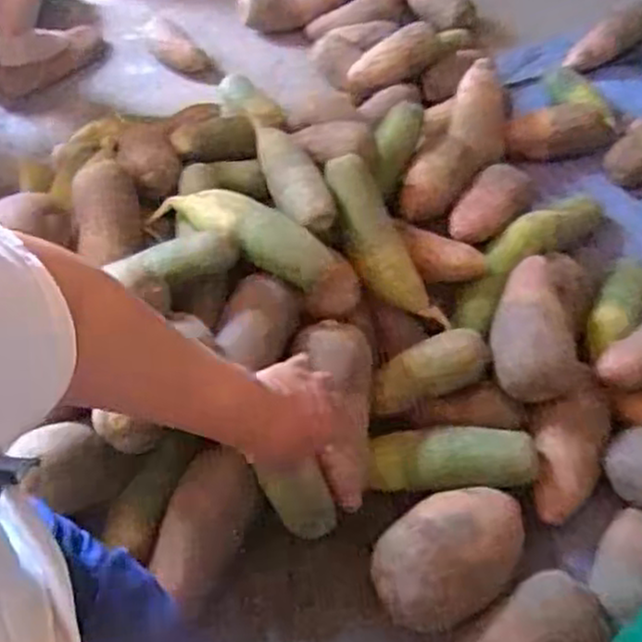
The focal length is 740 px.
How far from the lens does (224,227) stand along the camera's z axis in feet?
2.37

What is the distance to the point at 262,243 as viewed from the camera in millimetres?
725

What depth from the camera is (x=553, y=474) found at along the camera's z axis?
75.1 centimetres

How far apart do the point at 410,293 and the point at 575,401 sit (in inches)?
7.49

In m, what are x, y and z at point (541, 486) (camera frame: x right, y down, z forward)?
(0.204, 0.152, 0.738)

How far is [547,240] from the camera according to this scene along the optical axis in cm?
86.4

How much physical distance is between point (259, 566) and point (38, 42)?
2.826ft

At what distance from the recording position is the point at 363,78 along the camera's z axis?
107.9 centimetres

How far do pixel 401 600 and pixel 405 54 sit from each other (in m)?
0.76

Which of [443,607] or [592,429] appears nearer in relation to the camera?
[443,607]

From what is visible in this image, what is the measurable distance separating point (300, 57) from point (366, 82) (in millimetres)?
166

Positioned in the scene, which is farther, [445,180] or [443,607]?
[445,180]

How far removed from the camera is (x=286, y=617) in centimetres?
72.0

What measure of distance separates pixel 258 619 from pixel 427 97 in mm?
767

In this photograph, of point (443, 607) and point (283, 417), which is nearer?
point (283, 417)

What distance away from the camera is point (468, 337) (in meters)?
0.77

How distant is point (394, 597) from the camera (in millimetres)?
678

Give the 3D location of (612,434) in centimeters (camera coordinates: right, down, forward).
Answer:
(28.2, 10.7, 76.6)

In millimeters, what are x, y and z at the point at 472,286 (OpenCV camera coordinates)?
(162, -41, 822)

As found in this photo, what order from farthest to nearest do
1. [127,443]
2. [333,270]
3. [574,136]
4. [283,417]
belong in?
[574,136] → [333,270] → [127,443] → [283,417]

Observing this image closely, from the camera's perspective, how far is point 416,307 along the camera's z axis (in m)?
0.80

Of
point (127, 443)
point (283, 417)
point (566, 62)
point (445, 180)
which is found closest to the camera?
point (283, 417)

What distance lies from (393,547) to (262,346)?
0.702 ft
